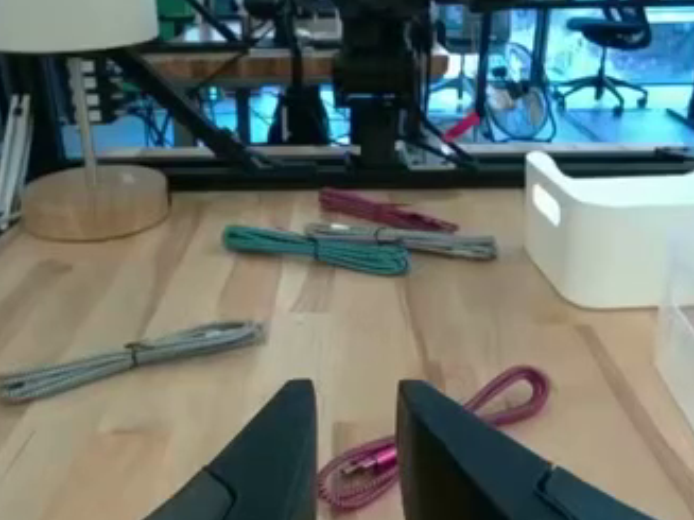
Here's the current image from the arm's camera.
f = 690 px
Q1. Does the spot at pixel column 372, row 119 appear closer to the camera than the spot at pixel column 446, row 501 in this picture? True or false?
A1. false

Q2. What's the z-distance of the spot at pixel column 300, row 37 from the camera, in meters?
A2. 1.685 m

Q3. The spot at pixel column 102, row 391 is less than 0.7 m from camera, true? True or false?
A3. true

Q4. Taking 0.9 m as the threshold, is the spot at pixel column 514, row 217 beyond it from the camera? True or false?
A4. false

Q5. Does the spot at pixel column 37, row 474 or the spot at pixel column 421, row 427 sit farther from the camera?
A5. the spot at pixel column 37, row 474

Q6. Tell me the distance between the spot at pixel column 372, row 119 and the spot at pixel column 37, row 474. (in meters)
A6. 0.507 m

